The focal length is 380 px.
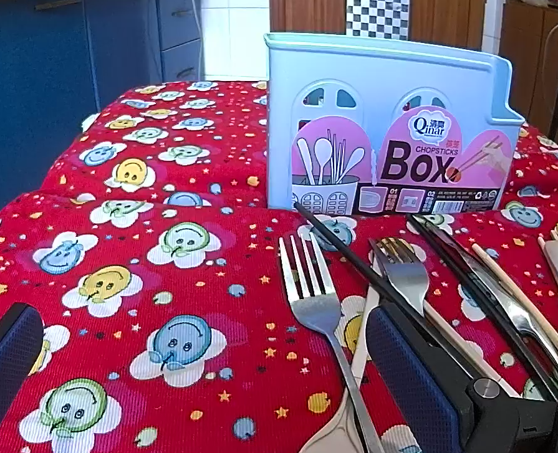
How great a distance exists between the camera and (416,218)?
0.821ft

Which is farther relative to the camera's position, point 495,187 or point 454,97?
point 495,187

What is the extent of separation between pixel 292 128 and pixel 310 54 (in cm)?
4.6

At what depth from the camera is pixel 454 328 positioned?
17.2 cm

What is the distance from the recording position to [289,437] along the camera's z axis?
12.7 centimetres

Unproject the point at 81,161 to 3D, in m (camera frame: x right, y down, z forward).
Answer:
(-0.165, -0.054, 0.292)

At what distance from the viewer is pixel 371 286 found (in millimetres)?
191

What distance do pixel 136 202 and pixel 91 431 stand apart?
16.2 cm

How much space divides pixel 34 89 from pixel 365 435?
79.9 cm

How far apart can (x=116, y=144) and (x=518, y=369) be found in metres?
0.336

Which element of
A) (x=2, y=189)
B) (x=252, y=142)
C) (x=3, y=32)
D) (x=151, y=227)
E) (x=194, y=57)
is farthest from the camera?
(x=194, y=57)

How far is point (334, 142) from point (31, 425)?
8.36 inches

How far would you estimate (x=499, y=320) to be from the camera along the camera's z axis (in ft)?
0.554

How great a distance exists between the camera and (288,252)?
21.2 cm

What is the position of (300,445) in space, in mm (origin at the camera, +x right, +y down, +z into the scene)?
(11, 80, 124)

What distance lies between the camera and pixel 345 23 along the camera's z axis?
1321mm

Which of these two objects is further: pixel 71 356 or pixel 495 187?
pixel 495 187

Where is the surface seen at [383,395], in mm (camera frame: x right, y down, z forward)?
(44, 68, 143)

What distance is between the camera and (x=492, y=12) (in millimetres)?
1167

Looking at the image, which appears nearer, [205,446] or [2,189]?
[205,446]

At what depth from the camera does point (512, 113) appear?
0.247 m

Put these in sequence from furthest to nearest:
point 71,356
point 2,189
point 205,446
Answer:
point 2,189 > point 71,356 > point 205,446

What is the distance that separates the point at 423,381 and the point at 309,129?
16.9 centimetres
